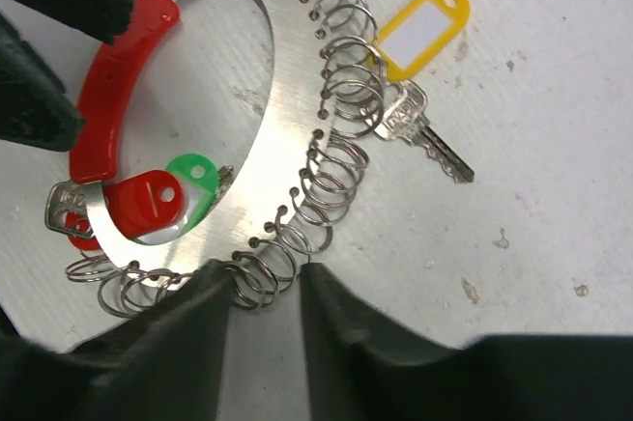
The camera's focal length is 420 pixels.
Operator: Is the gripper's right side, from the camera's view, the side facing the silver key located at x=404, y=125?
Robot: yes
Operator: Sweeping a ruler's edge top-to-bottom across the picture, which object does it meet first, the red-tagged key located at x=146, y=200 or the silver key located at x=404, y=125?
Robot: the silver key
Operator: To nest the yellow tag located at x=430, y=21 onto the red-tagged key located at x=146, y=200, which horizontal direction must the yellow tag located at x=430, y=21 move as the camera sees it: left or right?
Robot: left
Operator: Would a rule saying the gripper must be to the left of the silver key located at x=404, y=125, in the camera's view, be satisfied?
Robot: yes
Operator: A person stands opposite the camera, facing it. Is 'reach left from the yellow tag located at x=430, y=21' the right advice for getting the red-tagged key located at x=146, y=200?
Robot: no
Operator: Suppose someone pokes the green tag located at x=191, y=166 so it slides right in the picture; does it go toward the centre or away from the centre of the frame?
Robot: toward the centre
